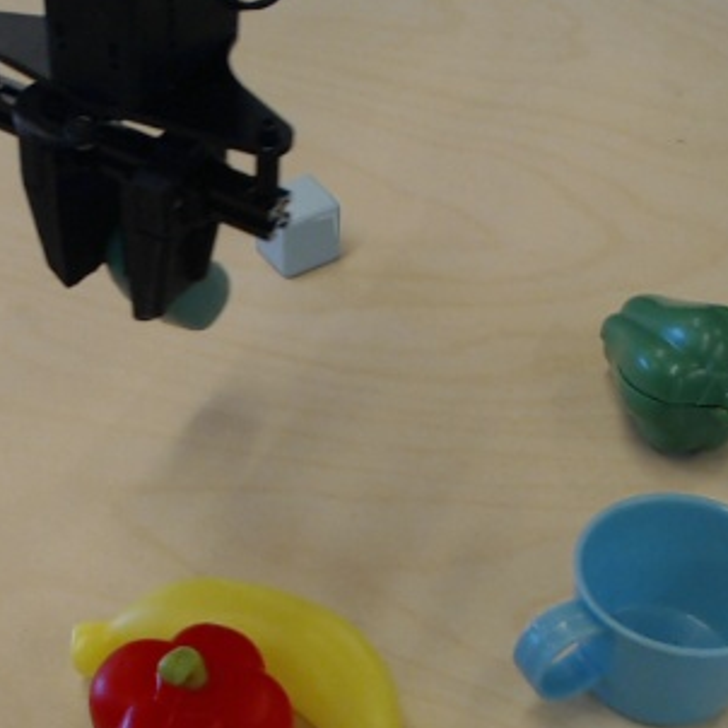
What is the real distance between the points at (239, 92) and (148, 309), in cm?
6.7
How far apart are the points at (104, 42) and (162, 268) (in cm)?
6.2
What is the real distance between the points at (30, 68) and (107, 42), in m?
0.033
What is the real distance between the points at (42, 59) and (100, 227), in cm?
5.7
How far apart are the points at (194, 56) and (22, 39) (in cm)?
4.7
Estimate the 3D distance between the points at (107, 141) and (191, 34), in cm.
3.6
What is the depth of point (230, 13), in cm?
37.7
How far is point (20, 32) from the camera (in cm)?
38.6
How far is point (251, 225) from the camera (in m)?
0.372
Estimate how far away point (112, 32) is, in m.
0.348
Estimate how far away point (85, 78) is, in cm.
36.4
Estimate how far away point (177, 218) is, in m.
0.376
